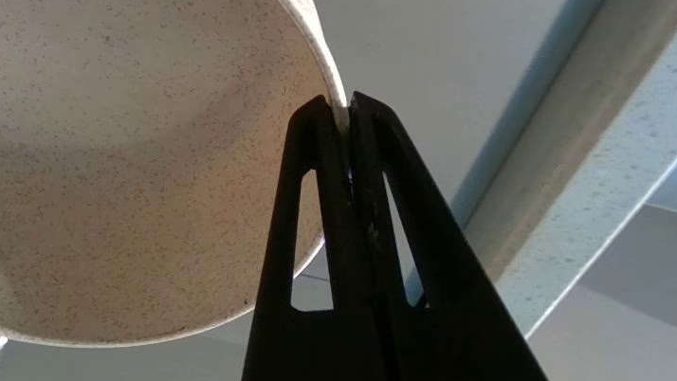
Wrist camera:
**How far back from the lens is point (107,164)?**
Its depth is about 184 millimeters.

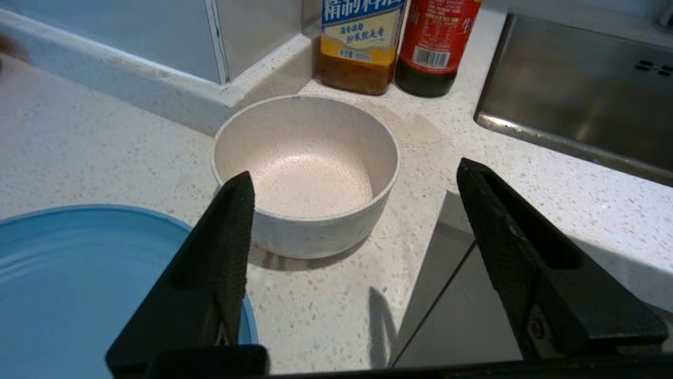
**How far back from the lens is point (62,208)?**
Its depth is about 220 millimeters.

